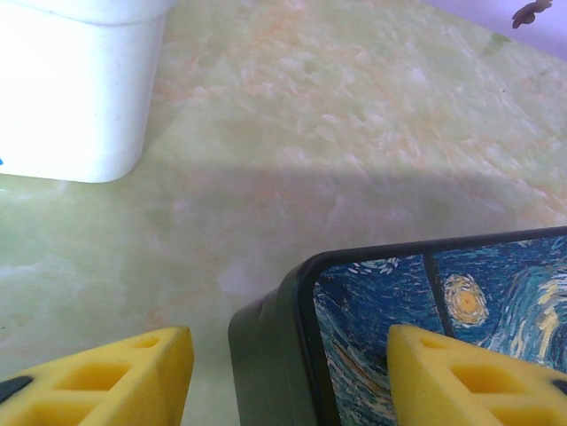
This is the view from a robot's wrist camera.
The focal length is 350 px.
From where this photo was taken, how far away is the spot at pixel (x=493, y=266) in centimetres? Roughly 12.1 cm
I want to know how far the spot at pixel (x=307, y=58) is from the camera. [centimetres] Roughly 26.0 cm
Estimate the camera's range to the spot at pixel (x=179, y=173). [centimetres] Roughly 18.5 cm
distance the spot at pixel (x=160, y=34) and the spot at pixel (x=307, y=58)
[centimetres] Roughly 18.3 cm
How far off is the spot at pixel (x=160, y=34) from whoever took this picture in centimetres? Roughly 9.7 cm
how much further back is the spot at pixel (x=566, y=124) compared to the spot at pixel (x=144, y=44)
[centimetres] Roughly 28.7 cm
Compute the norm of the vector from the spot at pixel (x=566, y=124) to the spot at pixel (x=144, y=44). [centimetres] Roughly 45.4 cm
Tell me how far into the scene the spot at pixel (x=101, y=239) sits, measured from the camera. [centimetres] Roughly 15.8 cm
